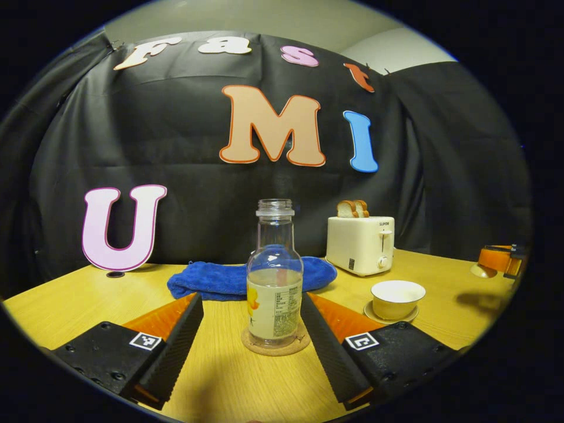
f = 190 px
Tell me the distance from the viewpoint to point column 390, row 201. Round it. 72 centimetres
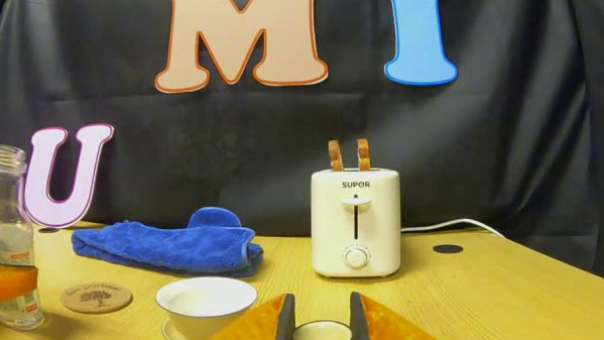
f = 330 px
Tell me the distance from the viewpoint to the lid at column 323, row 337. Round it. 12 centimetres
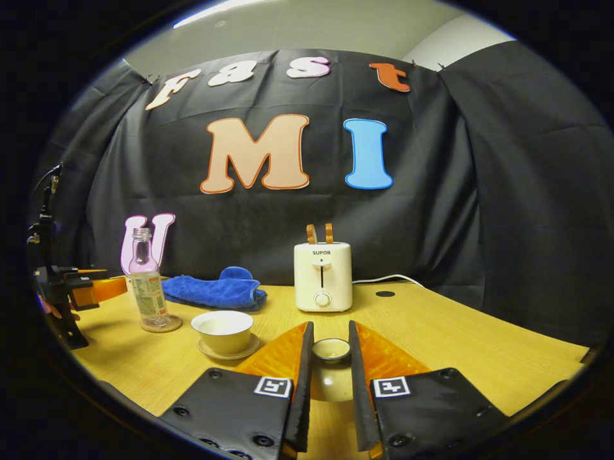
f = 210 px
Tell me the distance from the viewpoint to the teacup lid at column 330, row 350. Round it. 11 centimetres
